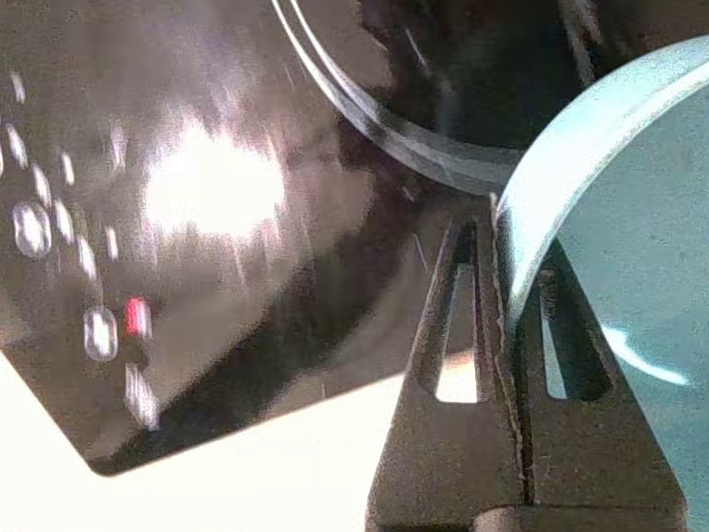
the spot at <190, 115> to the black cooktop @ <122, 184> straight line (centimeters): 3.7
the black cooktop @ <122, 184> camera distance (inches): 9.2
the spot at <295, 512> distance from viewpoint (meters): 0.294
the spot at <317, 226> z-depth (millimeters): 234
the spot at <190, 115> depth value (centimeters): 22.0
